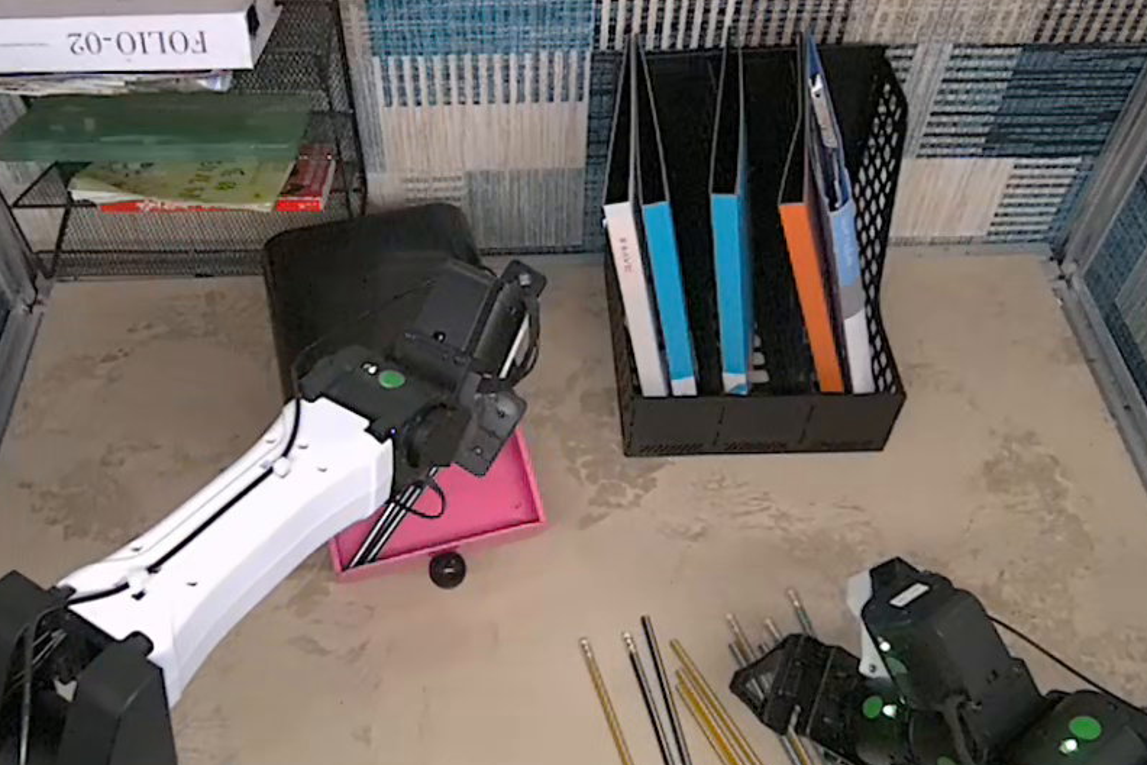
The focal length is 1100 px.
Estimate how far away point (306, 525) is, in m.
0.556
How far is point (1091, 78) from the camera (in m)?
1.107
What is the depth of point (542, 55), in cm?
107.6
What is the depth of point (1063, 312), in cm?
119.2
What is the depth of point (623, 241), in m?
0.868
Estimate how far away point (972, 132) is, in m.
1.157
